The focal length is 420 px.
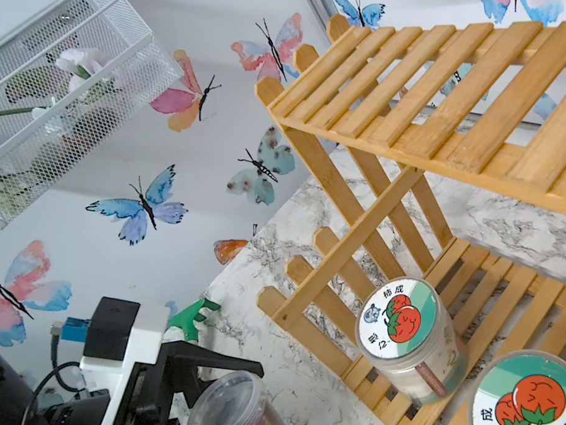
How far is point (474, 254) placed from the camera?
44.7 cm

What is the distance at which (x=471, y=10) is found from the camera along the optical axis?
1.779ft

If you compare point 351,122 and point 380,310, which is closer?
point 351,122

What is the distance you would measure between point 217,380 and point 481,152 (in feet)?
1.053

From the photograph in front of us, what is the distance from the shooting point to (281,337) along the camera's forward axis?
1.929 feet

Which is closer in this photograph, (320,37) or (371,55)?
(371,55)

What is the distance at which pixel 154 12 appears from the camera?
729mm

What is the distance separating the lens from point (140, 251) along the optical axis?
804 millimetres

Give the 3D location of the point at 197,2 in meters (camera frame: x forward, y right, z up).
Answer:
(0.747, -0.124, 0.312)

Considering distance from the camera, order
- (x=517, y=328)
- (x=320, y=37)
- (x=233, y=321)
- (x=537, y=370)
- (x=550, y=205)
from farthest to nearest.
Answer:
(x=320, y=37) → (x=233, y=321) → (x=517, y=328) → (x=537, y=370) → (x=550, y=205)

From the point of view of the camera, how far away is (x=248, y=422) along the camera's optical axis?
0.350 meters

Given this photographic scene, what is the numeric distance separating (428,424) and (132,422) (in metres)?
0.244

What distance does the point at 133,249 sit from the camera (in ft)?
2.621

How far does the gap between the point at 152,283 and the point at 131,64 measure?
0.390 meters

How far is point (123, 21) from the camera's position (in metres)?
0.567

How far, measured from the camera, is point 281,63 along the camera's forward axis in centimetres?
82.7

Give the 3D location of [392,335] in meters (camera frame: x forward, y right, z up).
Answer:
(0.343, 0.095, -0.099)

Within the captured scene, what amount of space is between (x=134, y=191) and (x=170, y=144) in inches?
3.62

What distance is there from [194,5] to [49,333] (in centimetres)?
54.0

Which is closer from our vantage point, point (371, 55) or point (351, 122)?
point (351, 122)

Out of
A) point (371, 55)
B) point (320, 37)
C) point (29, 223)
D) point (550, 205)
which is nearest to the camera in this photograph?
point (550, 205)

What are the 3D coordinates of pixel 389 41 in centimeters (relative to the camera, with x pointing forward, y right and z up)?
(29.4, 7.7, 11.3)

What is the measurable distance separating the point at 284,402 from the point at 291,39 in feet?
1.984
